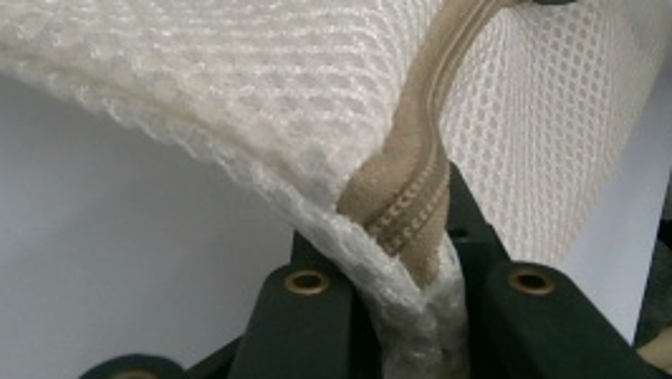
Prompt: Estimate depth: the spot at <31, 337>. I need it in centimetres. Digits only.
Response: 9

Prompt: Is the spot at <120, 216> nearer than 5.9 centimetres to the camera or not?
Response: No

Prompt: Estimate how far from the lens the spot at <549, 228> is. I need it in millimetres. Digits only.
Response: 144

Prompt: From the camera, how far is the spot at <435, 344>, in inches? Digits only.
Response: 3

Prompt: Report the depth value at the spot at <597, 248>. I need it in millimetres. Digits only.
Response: 171

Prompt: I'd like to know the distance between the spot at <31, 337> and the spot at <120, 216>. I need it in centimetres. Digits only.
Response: 3

